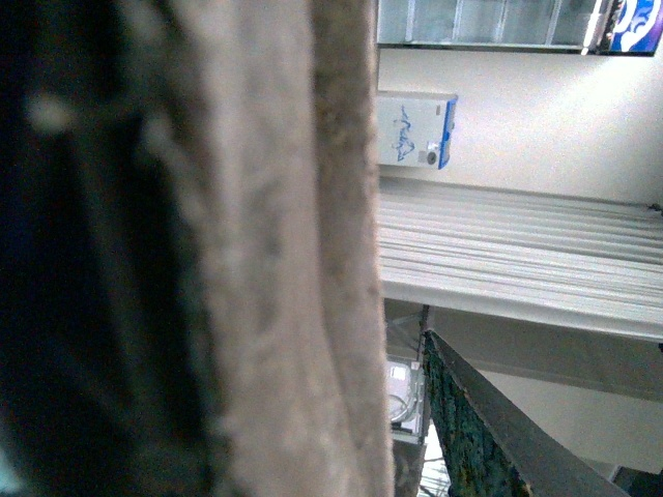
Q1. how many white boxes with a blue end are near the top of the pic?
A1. just one

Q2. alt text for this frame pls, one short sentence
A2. A blurry grey-brown object with a dark interior blocks the left side of a tilted view of white shelving.

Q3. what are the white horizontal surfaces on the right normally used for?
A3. storing or displaying things

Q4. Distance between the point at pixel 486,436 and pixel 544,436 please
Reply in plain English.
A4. About 0.9 cm.

